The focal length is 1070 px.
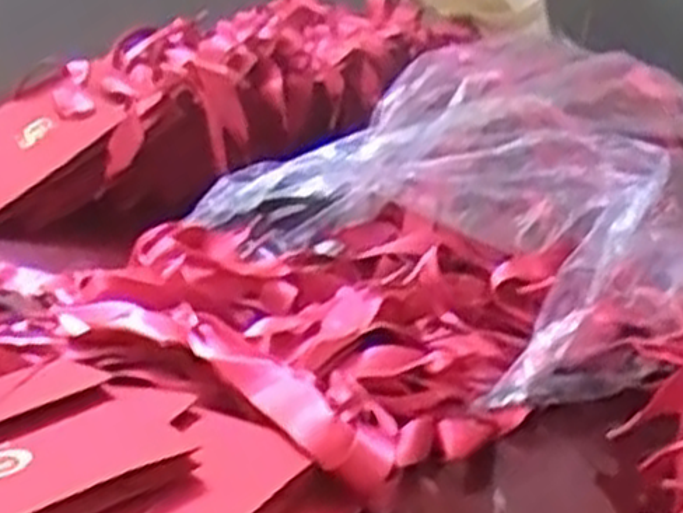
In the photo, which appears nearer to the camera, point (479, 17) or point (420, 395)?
point (420, 395)

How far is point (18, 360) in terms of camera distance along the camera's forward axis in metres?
0.552

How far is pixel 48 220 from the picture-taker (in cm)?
79.3

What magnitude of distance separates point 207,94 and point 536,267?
310 millimetres

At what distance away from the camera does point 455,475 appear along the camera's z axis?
56.5 centimetres

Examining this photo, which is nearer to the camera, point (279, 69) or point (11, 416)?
point (11, 416)

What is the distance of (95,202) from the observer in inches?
31.77

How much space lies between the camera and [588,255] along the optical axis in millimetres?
597

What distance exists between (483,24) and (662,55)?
0.331 metres

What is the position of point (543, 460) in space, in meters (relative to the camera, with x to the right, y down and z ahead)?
(0.121, 0.122, 0.651)

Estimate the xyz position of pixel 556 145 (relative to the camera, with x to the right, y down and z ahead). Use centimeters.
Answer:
(15.0, -7.8, 75.5)

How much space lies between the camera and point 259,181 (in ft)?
2.384

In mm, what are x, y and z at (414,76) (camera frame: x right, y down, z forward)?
(63, -154, 923)

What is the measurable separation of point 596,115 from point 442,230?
6.30 inches

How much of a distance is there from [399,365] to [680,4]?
36.29 inches

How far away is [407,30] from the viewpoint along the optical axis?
1.062 meters

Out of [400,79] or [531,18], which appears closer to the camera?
[400,79]

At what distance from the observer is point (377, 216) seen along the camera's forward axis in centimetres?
75.6

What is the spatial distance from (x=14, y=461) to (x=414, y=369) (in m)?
0.233

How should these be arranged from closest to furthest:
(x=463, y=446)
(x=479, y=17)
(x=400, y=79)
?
(x=463, y=446), (x=400, y=79), (x=479, y=17)

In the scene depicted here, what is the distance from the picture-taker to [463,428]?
0.551 metres

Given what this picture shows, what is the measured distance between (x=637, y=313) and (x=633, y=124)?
0.214 metres

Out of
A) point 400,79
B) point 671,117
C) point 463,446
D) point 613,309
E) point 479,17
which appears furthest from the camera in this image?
point 479,17
